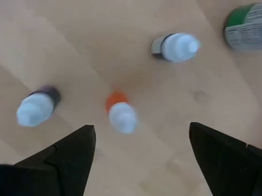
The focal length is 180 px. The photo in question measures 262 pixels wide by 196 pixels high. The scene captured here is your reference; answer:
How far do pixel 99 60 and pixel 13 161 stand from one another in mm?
116

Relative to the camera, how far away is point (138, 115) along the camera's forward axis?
159 mm

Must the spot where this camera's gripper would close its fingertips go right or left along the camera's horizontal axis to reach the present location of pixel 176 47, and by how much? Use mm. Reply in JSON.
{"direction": "right", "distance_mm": 19}

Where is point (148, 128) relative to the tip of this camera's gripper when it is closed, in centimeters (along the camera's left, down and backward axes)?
(-0.9, 1.0, -5.6)

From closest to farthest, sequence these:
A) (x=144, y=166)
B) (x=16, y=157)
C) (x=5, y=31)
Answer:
(x=5, y=31) < (x=16, y=157) < (x=144, y=166)

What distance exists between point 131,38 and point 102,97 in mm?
54

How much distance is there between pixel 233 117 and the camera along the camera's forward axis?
178mm

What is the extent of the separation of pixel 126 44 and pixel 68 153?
10.2 centimetres

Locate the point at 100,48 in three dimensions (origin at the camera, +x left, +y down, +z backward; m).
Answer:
(0.024, -0.039, -0.138)

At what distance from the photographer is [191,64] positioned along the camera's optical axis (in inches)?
6.12

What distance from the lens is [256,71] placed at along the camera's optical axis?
169mm

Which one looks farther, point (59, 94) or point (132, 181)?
point (132, 181)

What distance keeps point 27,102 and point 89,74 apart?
52 mm

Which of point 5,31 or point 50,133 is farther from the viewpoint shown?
point 50,133

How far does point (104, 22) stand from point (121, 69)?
0.038m

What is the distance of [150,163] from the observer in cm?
17.6

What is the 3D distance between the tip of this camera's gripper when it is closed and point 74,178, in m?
0.051

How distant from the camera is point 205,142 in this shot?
0.088 metres

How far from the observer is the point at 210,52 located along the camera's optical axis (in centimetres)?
15.5

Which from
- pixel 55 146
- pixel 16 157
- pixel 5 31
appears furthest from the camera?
pixel 16 157

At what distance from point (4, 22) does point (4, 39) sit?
0.012 m

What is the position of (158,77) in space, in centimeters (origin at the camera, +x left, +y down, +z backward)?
(-2.4, -1.8, -15.3)

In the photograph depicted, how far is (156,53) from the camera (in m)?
0.137

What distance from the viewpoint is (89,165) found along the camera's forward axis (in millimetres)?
89

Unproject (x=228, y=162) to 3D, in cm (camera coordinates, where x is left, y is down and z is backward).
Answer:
(-4.0, 2.6, -7.2)

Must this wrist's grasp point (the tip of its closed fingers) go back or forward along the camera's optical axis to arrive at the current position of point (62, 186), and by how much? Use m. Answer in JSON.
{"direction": "back", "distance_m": 0.048}
